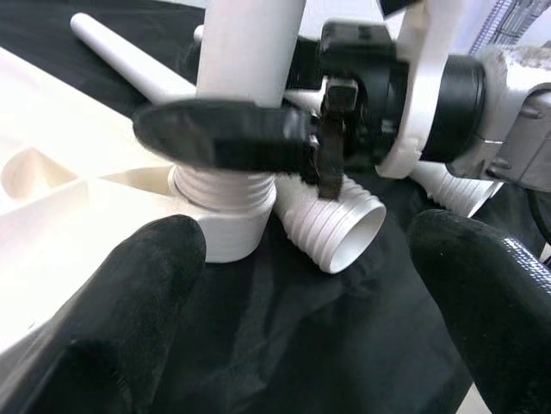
Relative to the camera, the surface at column 434, row 361 sits at a depth of 7.4 inches.
The surface at column 190, row 182 sits 6.4 inches from the camera.
The surface at column 350, row 373 lies at roughly 6.8 inches from the camera.
The camera's distance to the surface at column 254, row 159 comes out to 5.0 inches.
From the viewpoint of this photo, the surface at column 256, row 285 is 7.7 inches away.
The surface at column 256, row 285 and the surface at column 518, row 291 sit about 5.8 inches from each other.
The camera is separated from the surface at column 518, row 291 by 2.5 inches.
The distance of the surface at column 498, row 109 from the surface at column 350, row 373 is about 5.2 inches.
